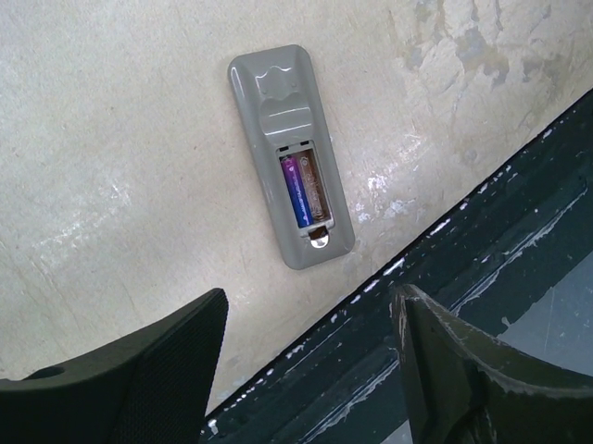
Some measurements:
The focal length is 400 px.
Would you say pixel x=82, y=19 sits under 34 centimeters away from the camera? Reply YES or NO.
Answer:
YES
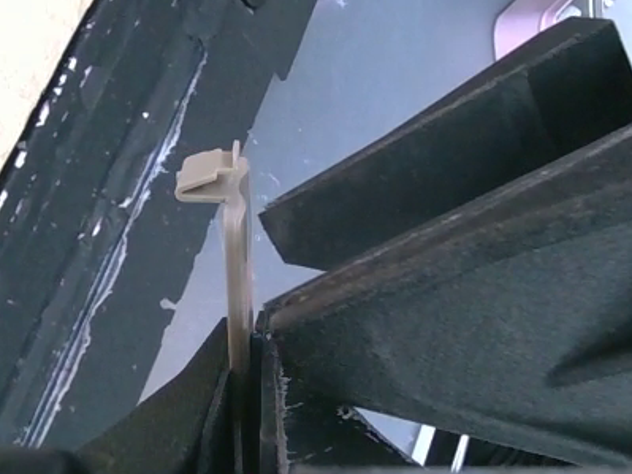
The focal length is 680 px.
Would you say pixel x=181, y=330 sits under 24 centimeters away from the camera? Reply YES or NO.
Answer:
NO
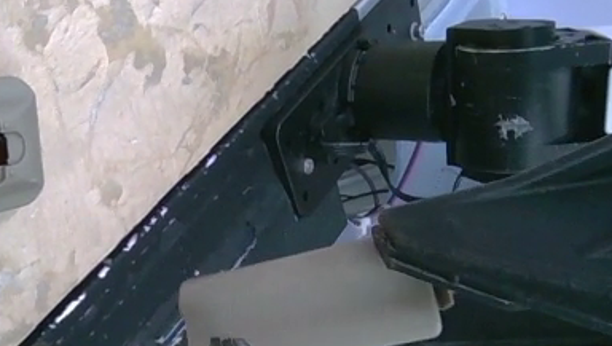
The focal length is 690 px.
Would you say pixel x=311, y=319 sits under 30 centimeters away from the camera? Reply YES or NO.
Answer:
YES
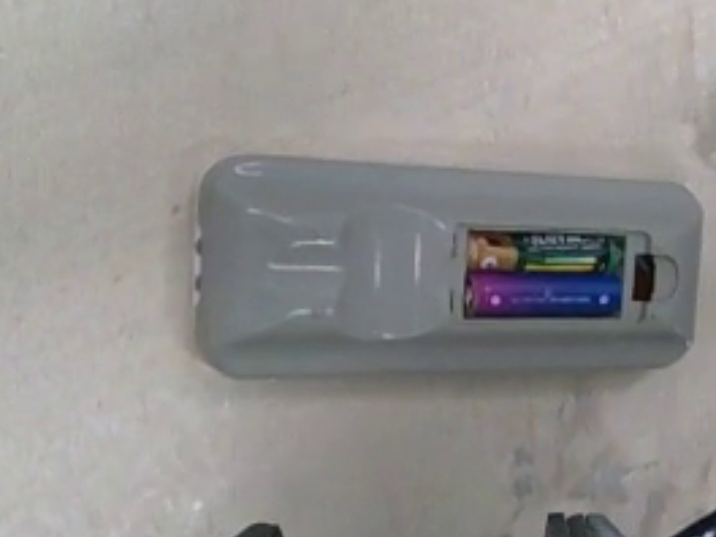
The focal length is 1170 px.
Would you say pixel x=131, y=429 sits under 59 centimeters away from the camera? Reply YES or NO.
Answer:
YES
